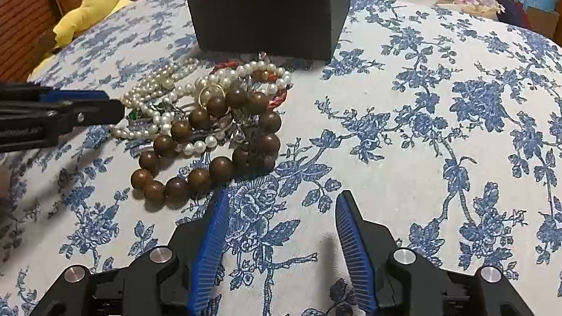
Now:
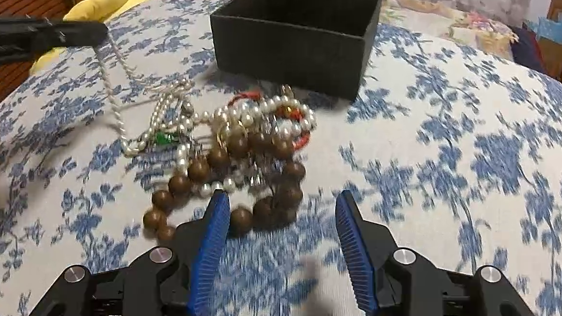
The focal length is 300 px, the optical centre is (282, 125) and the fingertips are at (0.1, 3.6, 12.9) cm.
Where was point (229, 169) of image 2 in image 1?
[211, 129]
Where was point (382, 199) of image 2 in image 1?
[359, 142]
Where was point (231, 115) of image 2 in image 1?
[210, 80]
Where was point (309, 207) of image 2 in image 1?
[288, 154]
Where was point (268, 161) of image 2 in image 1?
[245, 115]
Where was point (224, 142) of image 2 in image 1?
[203, 103]
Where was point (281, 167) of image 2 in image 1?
[257, 118]
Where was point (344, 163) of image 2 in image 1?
[320, 113]
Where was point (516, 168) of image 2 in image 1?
[499, 109]
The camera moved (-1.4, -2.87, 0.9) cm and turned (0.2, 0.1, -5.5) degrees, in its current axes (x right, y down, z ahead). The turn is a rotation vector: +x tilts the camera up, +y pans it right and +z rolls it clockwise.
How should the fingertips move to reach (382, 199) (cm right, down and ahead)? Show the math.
Match in image 1: (359, 142)
Lens distortion: too large to triangulate
Depth by eye ≈ 16.7 cm
Right of the camera ≈ 5.9 cm
Down from the camera ≈ 4.4 cm
Offset = (right, down, depth) - fingertips = (5.9, 4.4, 16.7) - (0.1, 3.6, 12.9) = (5.8, 0.8, 3.8) cm
Between the fingers? no
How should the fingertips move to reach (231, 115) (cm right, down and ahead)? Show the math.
Match in image 1: (210, 80)
Lens distortion: small
Without the rotation = (210, 80) rotated by (-0.2, -0.1, 5.5) degrees = (214, 74)
Shift in y = 74 - 115 = -41 px
Pixels from centre = 74 - 125 = -51 px
Depth = (focal length · move down - pixels from centre · move ahead) / shift = (300 · (-2.87) - (-51) · 0.9) / (-41) = (-861 - (-45.9)) / (-41) = -815.1 / (-41) = 19.9 cm
Right of the camera = (x - centre x) · depth / focal length = (231 - 282) · 19.9 / 300 = -3.4 cm
Down from the camera = (y - centre y) · depth / focal length = (115 - 125) · 19.9 / 300 = -0.7 cm
Offset = (right, down, depth) - fingertips = (-3.4, -0.7, 19.9) - (0.1, 3.6, 12.9) = (-3.5, -4.3, 7.0) cm
Between the fingers? no
